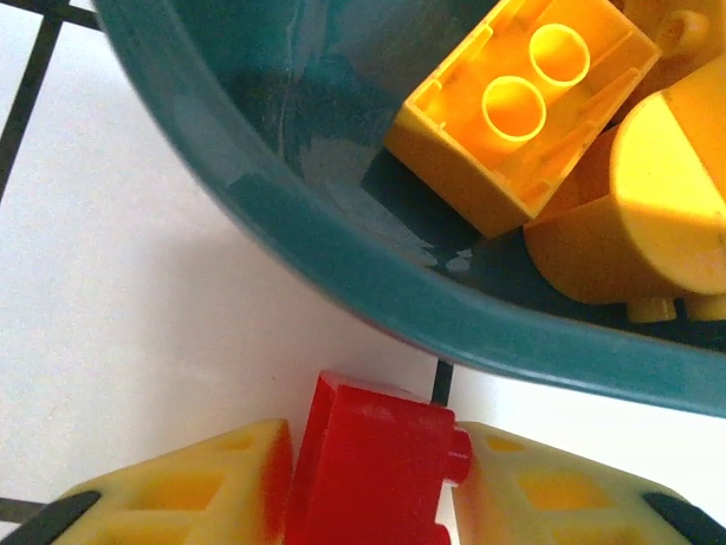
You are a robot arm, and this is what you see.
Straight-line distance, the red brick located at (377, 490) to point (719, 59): 87 mm.
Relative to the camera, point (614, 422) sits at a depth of 110 mm.
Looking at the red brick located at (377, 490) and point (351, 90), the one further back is point (351, 90).
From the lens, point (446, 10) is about 109 mm away.
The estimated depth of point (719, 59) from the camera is 74 mm.
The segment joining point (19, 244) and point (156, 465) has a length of 56 mm.
